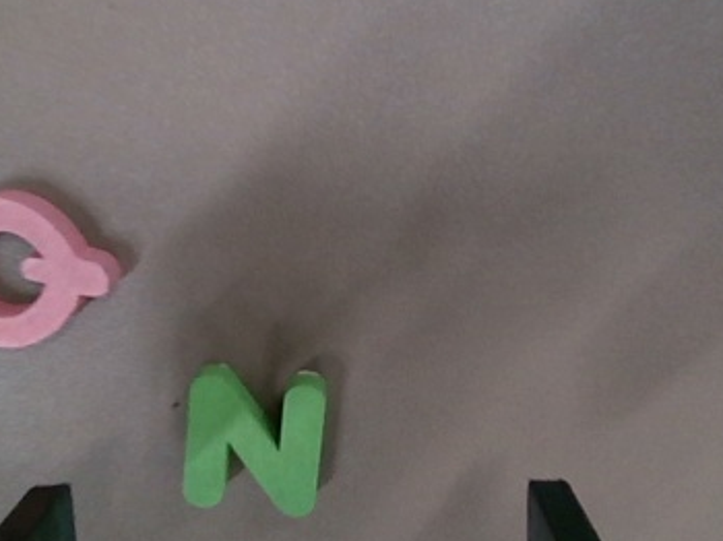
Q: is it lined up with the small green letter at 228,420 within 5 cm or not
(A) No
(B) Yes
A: (B) Yes
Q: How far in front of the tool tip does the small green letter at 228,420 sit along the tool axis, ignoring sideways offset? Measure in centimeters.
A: 1.1 cm
